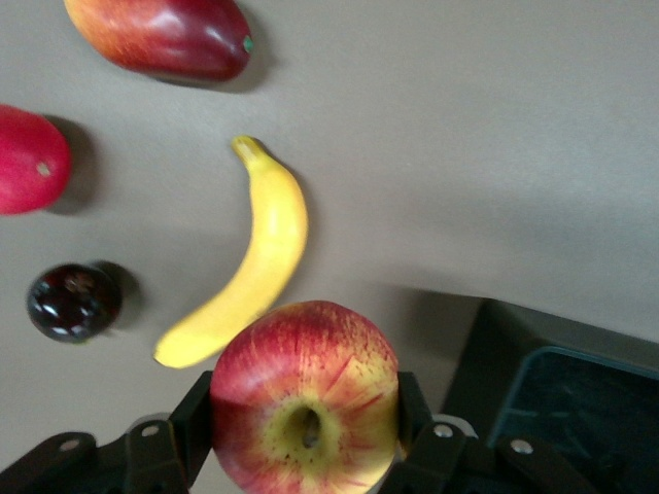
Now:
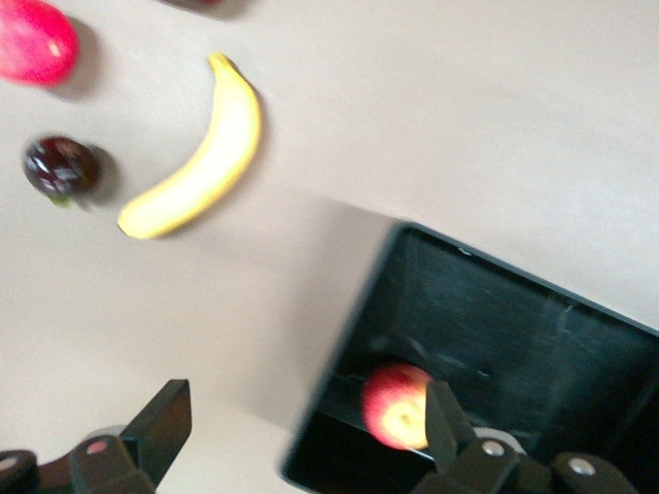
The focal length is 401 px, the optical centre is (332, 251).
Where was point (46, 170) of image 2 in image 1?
[56, 314]
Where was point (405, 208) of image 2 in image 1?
[493, 282]
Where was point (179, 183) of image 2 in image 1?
[221, 300]
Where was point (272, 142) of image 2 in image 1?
[322, 228]
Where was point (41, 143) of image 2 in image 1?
[45, 281]
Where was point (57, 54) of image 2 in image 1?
[47, 173]
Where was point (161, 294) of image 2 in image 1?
hidden
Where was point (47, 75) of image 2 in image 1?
[39, 198]
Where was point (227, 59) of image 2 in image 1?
[254, 140]
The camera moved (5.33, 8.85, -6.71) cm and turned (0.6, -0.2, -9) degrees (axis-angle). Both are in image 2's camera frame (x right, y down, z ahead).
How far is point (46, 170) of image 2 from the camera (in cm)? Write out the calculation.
Match in image 1: (56, 314)
Lens distortion: small
With the camera's turn undone = (56, 314) rotated by (-0.6, 0.2, 9) degrees = (51, 274)
Disparity in y = 274 - 170 = 104 px
Pixels from centre = 274 - 251 = 23 px
Depth = (focal length × move down - pixels from centre × move ahead) / disparity = (401 × 8.85 - 23 × (-6.71)) / 104 = (3548.85 - (-154.33)) / 104 = 3703.18 / 104 = 35.6 cm
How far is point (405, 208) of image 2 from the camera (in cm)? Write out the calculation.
Match in image 1: (493, 282)
Lens distortion: small
With the camera's turn undone = (493, 282) rotated by (-0.6, 0.2, 9) degrees = (488, 311)
Disparity in y = 311 - 208 = 103 px
Pixels from centre = 311 - 251 = 60 px
Depth = (focal length × move down - pixels from centre × move ahead) / disparity = (401 × 8.85 - 60 × (-6.71)) / 103 = (3548.85 - (-402.6)) / 103 = 3951.45 / 103 = 38.4 cm
